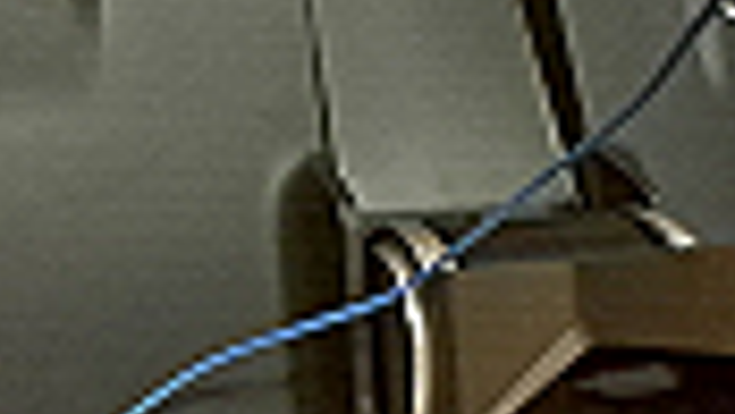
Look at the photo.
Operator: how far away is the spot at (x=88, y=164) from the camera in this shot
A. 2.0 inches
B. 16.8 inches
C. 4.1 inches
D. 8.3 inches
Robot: B
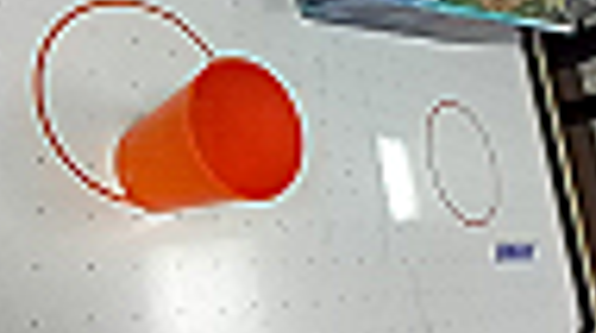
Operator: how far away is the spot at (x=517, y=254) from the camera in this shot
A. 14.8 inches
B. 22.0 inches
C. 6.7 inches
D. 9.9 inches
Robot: B
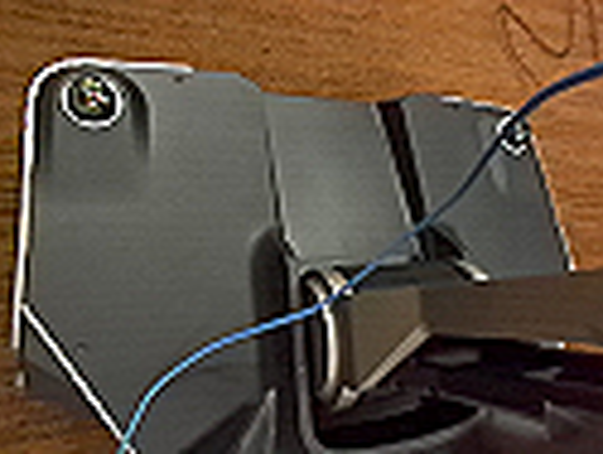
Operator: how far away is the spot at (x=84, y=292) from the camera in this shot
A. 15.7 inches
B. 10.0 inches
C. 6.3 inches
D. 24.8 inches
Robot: A
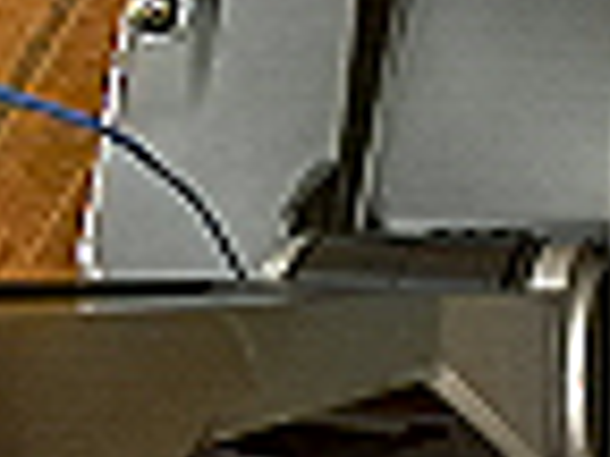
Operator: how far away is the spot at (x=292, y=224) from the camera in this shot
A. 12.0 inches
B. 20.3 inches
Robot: B
